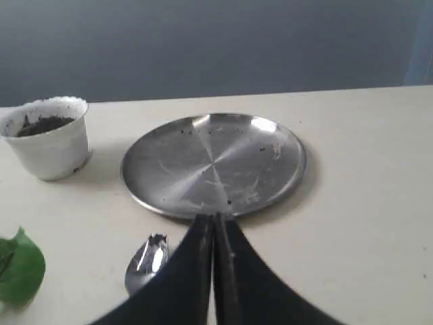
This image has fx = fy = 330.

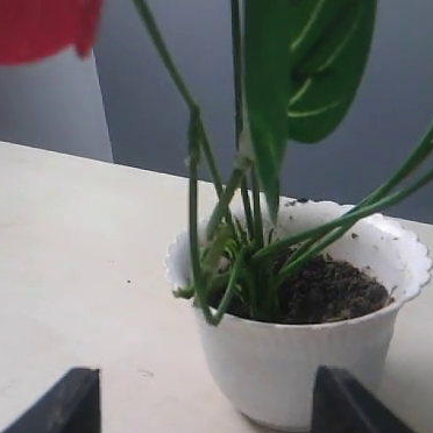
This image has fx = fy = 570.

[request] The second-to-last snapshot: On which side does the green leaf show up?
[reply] left
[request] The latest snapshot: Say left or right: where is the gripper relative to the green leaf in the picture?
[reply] left
